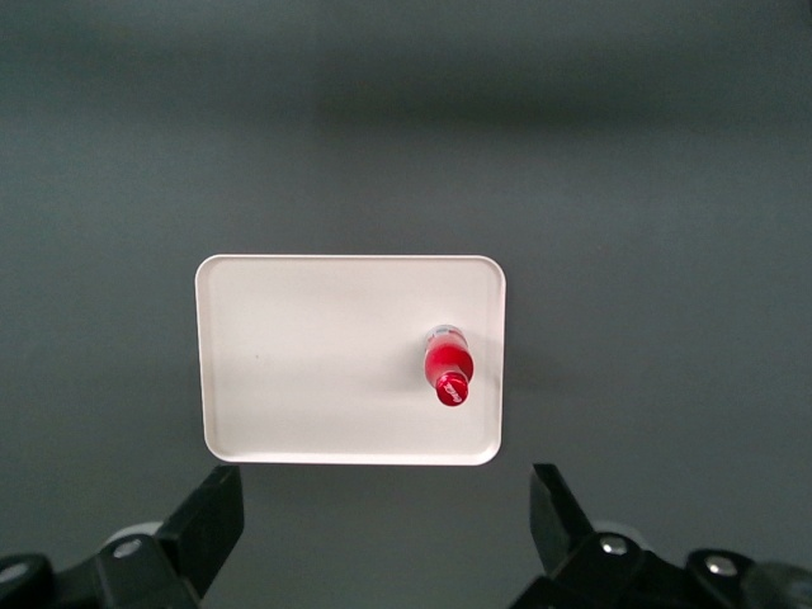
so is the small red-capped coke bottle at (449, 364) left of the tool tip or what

no

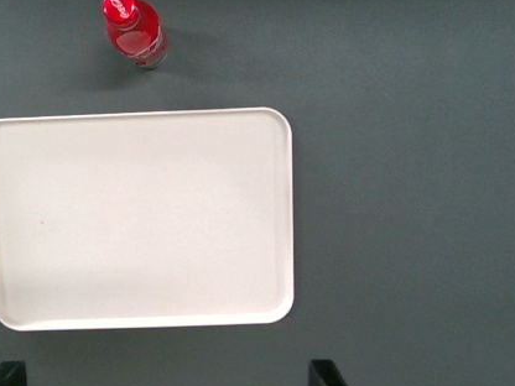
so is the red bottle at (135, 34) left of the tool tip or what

yes

